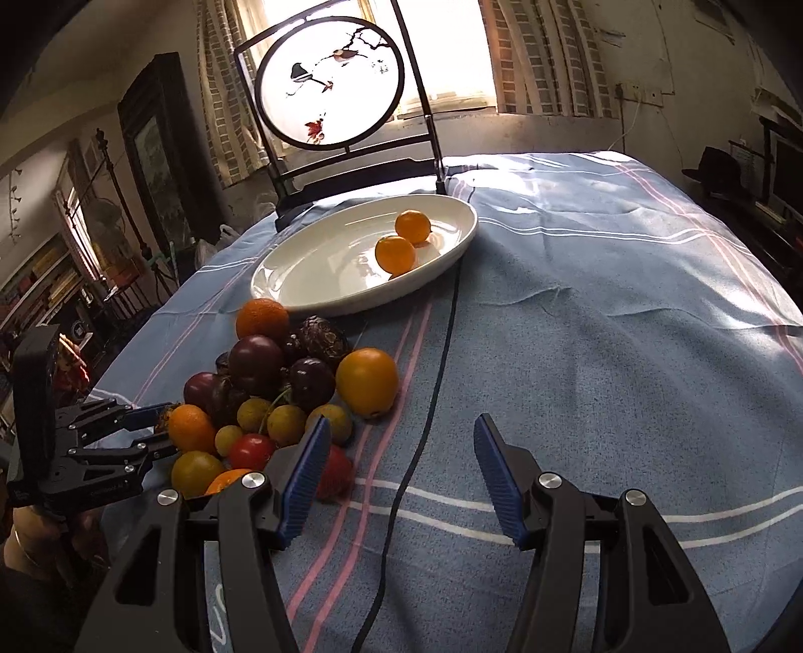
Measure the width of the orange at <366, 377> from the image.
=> 3.5cm
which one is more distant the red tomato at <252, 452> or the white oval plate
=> The white oval plate
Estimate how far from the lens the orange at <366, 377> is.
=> 16.6cm
